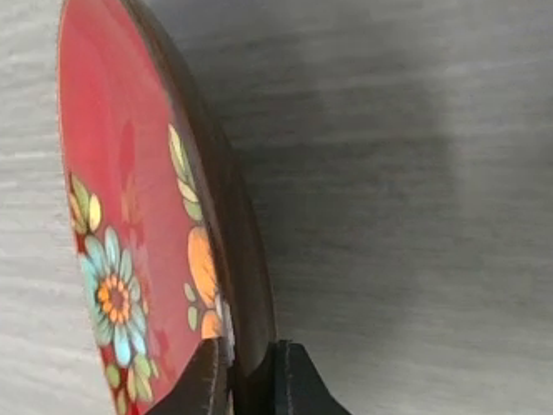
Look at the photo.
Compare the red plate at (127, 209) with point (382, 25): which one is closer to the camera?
point (382, 25)
